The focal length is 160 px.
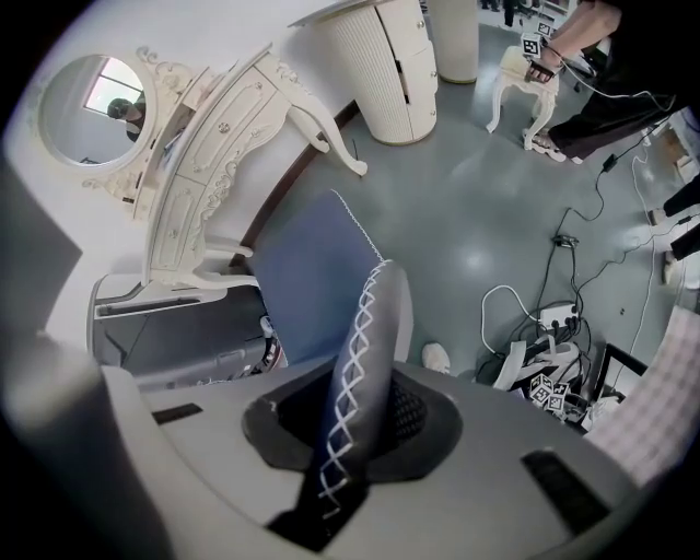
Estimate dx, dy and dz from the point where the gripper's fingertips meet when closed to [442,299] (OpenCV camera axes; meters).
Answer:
(0.408, 0.041, 0.590)

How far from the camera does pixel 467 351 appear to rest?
0.631 metres

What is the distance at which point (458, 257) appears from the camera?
67.4cm

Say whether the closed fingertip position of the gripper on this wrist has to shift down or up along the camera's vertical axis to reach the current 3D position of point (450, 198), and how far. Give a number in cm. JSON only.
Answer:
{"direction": "up", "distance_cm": 44.1}

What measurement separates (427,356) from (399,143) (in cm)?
112.1

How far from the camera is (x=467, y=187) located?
2.155ft

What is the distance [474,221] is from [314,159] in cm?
109.6

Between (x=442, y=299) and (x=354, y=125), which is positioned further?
(x=354, y=125)

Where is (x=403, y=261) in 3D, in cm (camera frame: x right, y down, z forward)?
(23.6, -7.9, 77.7)

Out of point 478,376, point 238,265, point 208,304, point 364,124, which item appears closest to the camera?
point 478,376

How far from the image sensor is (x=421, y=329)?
725 millimetres

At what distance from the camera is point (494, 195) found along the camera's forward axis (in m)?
0.601

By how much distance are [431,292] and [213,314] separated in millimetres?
1139

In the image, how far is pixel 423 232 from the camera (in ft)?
2.436

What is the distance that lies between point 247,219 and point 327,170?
26.31 inches

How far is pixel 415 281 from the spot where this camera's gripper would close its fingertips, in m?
0.709

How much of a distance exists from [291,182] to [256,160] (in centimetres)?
30.1

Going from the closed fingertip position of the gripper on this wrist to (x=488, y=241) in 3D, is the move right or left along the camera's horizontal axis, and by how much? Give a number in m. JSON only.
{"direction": "right", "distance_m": 0.614}

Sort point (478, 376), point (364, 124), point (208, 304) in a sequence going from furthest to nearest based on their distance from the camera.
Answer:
point (364, 124) → point (208, 304) → point (478, 376)

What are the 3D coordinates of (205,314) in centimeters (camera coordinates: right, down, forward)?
(-80.1, 19.4, 70.4)

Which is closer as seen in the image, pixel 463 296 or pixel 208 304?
pixel 463 296

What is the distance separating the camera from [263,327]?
94.0 centimetres

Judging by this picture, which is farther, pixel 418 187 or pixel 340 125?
pixel 340 125

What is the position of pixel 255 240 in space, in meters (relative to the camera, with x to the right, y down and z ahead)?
(-0.798, -0.311, 1.208)

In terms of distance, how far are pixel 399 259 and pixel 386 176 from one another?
1.562 ft

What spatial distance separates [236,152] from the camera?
41.1cm

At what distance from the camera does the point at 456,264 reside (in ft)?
2.225
